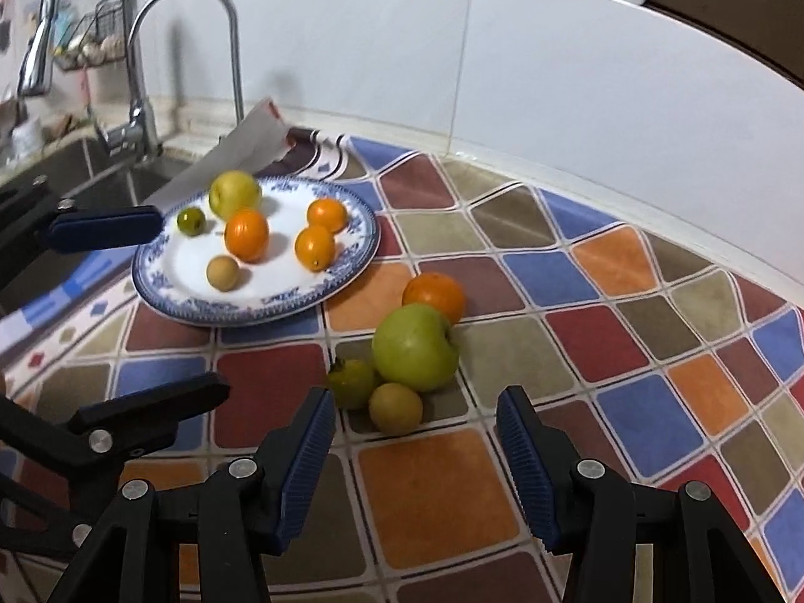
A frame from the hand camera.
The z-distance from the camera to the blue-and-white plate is 28 cm.
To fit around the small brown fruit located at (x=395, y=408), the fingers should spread 3 cm.
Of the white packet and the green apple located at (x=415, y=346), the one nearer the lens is the green apple.
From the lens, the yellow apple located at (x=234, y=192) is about 30 cm away.
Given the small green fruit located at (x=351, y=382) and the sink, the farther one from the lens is the sink.
